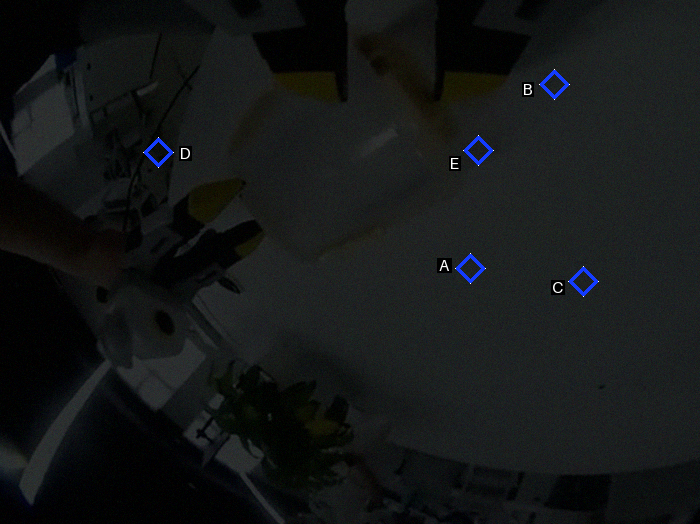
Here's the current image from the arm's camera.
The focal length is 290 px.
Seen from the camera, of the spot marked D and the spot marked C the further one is the spot marked D.
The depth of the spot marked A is 243 mm.
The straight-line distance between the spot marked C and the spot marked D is 3755 mm.
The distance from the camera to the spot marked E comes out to 173 mm.
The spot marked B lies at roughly 113 mm from the camera.
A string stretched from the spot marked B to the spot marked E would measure 71 mm.
